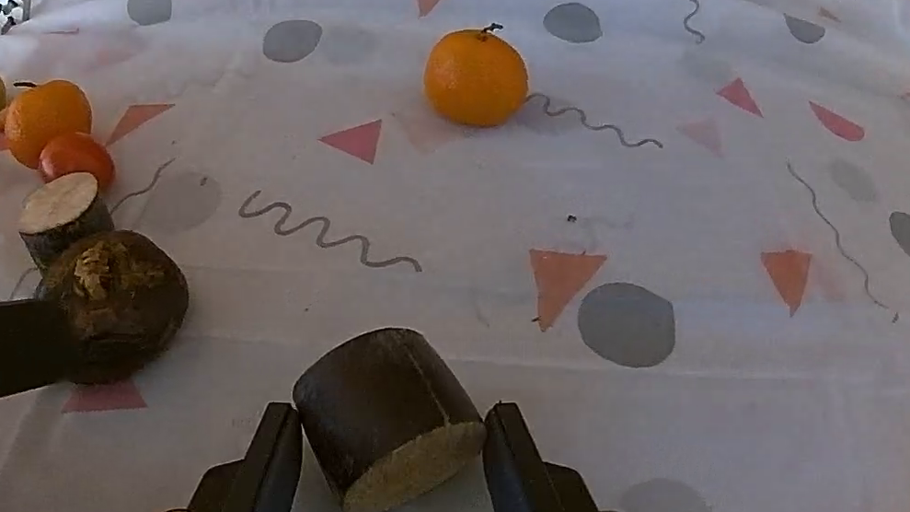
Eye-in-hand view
the dark cut cylinder at (390,423) - width:
0.033 m
measured depth of the large orange at (472,74):
0.200 m
further back: the dark cut cylinder at (390,423) or the red tomato:
The red tomato
spatial distance the large orange at (472,74) to the dark cut cylinder at (390,423):
0.143 m
